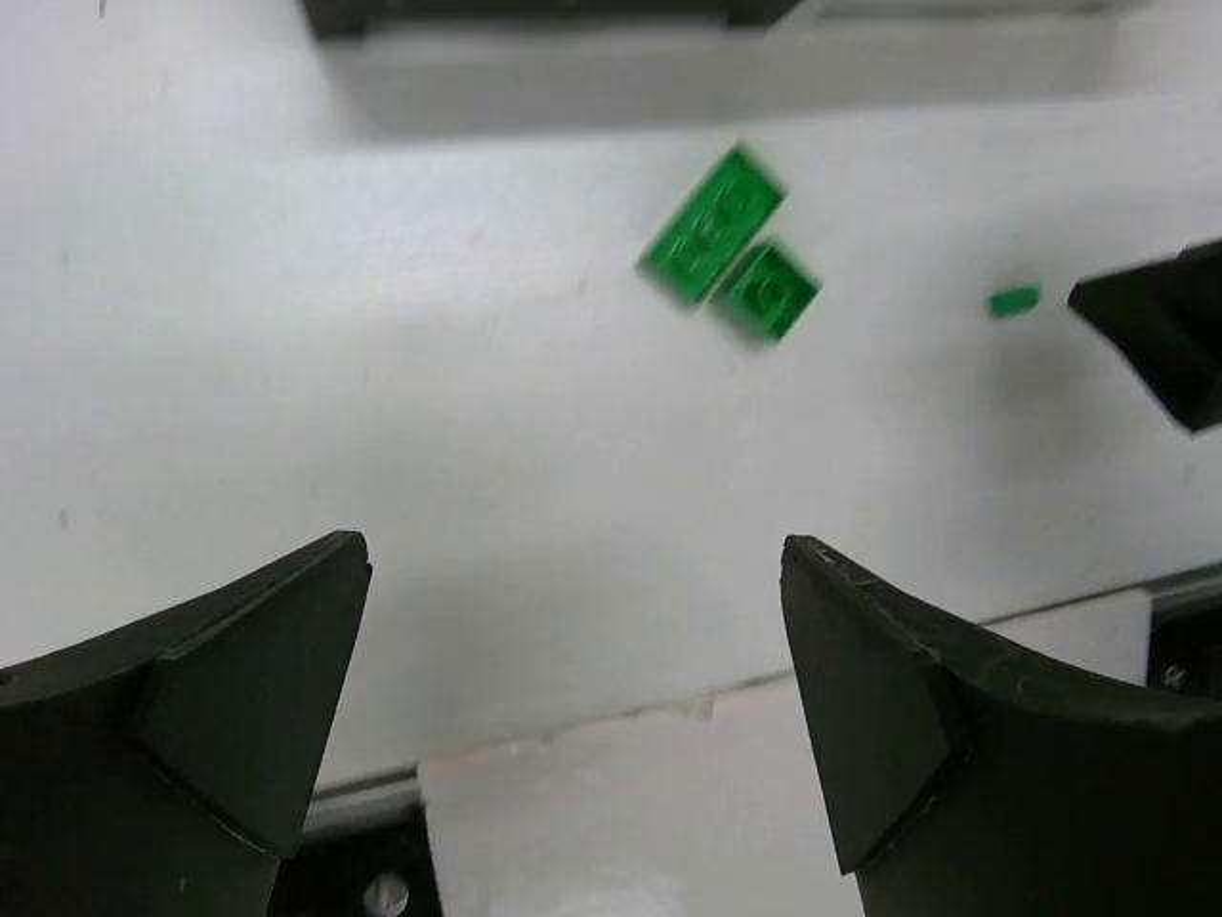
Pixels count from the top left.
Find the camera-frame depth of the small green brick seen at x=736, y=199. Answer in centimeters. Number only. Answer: 32.4
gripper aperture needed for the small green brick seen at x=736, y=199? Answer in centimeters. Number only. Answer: 3.3
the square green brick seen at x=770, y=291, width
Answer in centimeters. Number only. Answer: 3.5
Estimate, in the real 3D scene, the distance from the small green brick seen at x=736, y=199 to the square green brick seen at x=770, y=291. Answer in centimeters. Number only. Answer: 4.2
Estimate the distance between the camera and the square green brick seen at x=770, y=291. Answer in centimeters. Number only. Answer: 32.6
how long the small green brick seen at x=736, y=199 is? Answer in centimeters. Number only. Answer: 6.6
